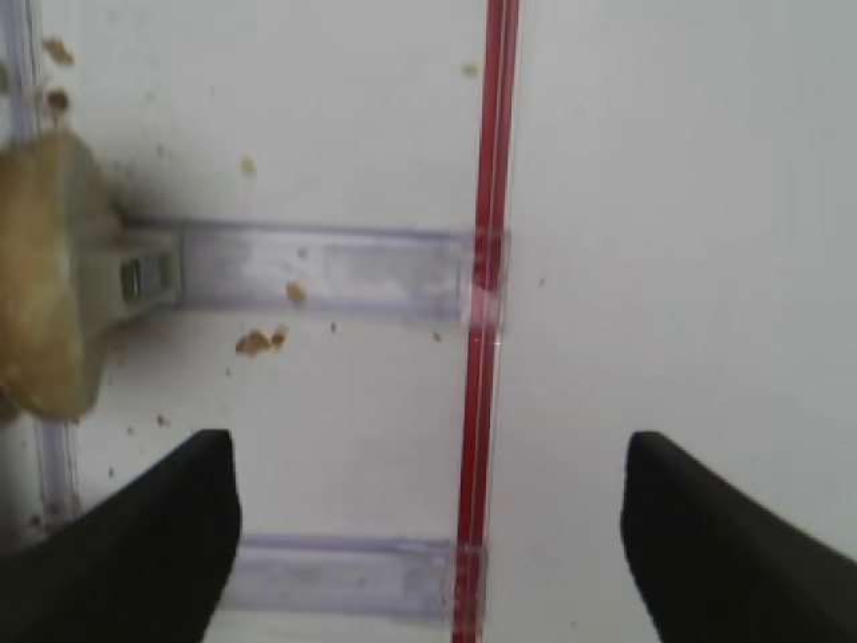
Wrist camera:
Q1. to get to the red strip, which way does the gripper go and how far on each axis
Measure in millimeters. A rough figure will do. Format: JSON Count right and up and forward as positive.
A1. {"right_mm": 24, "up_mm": 58, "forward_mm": 137}

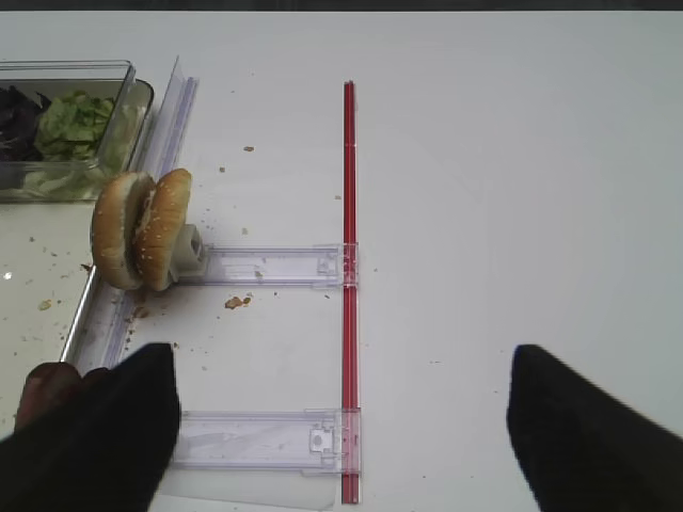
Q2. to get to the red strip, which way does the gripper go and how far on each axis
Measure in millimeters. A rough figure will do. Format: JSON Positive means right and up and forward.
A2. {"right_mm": 5, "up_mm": -150, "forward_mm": 186}

